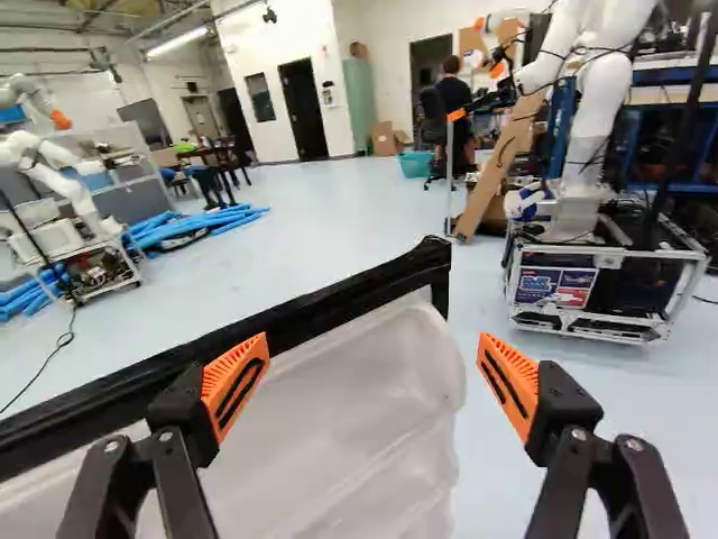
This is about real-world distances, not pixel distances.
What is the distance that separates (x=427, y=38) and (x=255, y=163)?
4.927 meters

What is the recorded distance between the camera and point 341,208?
126.79 inches

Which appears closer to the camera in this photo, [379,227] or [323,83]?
[379,227]

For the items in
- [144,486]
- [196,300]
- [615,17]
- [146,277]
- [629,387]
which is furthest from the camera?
[146,277]

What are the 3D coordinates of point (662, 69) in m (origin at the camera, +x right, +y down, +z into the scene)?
(1.286, -0.932, 1.100)

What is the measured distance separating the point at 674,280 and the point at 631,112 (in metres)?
1.130

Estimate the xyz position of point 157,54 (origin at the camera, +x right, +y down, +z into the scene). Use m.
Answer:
(-4.508, -4.810, 5.484)

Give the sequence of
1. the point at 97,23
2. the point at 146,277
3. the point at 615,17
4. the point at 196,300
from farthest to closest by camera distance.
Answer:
the point at 97,23 > the point at 146,277 > the point at 196,300 > the point at 615,17

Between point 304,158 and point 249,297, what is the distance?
591.7cm

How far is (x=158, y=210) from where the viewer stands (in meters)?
2.977

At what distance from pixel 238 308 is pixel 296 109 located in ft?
20.096

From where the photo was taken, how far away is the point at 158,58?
556.8 cm

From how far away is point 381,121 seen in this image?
5.623 meters

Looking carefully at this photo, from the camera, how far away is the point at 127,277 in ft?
6.843

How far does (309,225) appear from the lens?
9.338 ft

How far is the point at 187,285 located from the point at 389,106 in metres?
5.726

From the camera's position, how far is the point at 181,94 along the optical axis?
613.3cm

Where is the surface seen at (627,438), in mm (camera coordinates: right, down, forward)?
(103, 63, 103)

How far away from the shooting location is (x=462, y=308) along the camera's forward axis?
143.4cm

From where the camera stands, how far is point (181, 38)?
5.401m

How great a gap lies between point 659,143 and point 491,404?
6.187 ft

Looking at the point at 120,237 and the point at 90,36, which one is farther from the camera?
the point at 90,36

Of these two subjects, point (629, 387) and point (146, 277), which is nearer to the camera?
point (629, 387)
